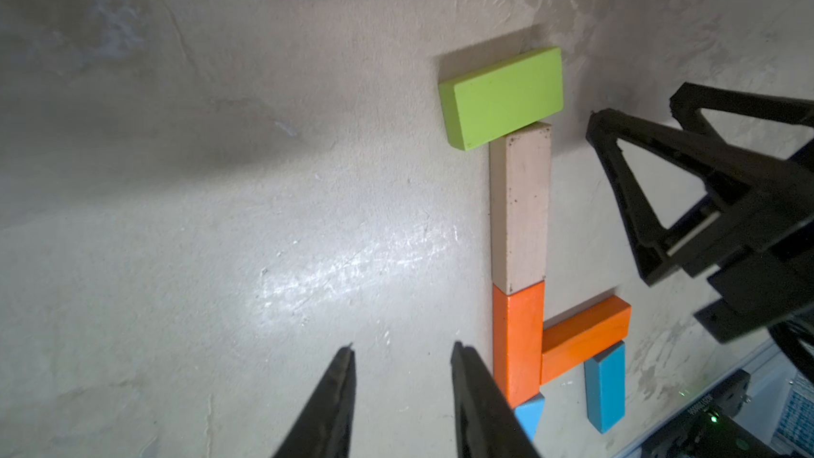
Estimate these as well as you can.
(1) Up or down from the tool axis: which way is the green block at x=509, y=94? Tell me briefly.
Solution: It's up.
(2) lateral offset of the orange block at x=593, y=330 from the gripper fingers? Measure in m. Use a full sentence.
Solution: The side offset from the fingertips to the orange block at x=593, y=330 works out to 0.131 metres right.
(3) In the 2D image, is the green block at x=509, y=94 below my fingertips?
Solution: No.
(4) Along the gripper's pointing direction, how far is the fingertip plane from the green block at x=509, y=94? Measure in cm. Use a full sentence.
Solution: The forward distance from the fingertips along the approach axis to the green block at x=509, y=94 is 8.3 centimetres.
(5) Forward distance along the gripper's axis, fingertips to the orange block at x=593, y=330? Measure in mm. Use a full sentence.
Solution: In the gripper's forward direction, the gap from the tips to the orange block at x=593, y=330 measures 101 millimetres.
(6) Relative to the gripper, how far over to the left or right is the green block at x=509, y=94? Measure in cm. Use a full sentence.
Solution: The lateral shift required before the jaws line up with the green block at x=509, y=94 is 4.3 centimetres right.
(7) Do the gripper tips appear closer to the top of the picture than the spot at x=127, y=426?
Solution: Yes.
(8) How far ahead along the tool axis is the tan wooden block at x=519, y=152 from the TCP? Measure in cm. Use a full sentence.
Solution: For the fingertips to be even with the tan wooden block at x=519, y=152, the arm must advance 8.4 centimetres.
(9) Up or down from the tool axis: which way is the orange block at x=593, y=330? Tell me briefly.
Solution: Move down.
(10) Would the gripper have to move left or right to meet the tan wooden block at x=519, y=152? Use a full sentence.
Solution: Relative to the end effector, the tan wooden block at x=519, y=152 falls on the right.
